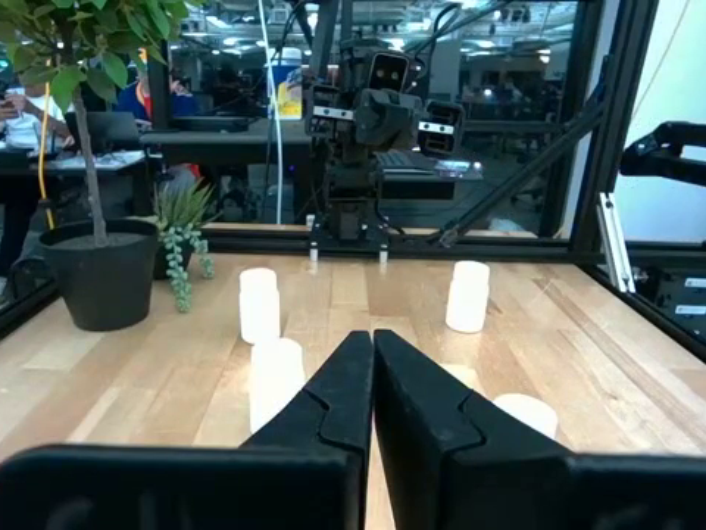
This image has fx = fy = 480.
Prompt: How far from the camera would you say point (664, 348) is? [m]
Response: 0.512

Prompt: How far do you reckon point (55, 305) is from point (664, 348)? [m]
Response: 0.668

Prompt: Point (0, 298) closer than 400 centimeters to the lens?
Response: Yep

